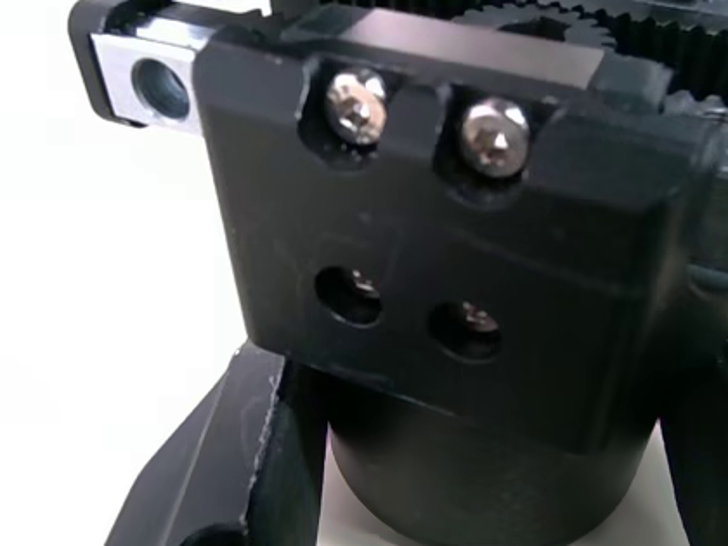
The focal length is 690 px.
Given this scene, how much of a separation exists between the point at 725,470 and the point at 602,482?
0.015 meters

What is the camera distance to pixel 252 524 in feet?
0.195

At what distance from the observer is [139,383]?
0.370 feet

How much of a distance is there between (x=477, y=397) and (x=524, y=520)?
0.094 ft

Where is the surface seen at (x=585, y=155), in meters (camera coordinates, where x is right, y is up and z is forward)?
(0.016, 0.009, 0.049)

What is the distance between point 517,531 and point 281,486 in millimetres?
33

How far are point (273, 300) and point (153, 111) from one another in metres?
0.023

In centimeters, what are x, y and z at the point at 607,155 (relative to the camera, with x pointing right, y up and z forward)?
(1.8, 0.9, 4.9)

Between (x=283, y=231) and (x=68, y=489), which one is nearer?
(x=283, y=231)

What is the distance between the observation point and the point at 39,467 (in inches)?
4.07

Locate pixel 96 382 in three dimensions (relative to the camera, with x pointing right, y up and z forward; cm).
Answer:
(-4.2, -1.7, 11.4)

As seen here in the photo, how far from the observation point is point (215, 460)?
0.064 m

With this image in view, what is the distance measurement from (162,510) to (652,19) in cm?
6.4

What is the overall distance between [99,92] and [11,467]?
6.1 cm

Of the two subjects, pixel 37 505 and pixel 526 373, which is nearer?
pixel 526 373

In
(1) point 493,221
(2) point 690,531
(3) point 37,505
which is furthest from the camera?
(3) point 37,505

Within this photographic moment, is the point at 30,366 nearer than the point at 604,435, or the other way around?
the point at 604,435

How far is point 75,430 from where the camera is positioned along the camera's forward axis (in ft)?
0.352

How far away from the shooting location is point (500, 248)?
0.053 metres

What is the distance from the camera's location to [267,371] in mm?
74

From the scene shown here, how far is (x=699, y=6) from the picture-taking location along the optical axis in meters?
0.065

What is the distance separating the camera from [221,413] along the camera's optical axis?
6.9 centimetres

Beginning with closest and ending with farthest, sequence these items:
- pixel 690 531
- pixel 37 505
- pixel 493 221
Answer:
1. pixel 493 221
2. pixel 690 531
3. pixel 37 505
